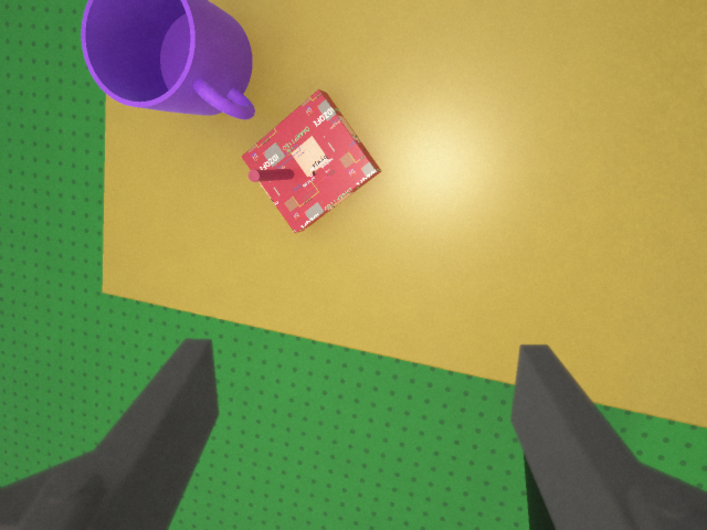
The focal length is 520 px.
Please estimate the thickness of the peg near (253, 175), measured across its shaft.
0.9 centimeters
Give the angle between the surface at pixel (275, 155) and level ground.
0 degrees
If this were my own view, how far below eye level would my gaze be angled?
71 degrees
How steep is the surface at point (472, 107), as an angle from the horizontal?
0 degrees
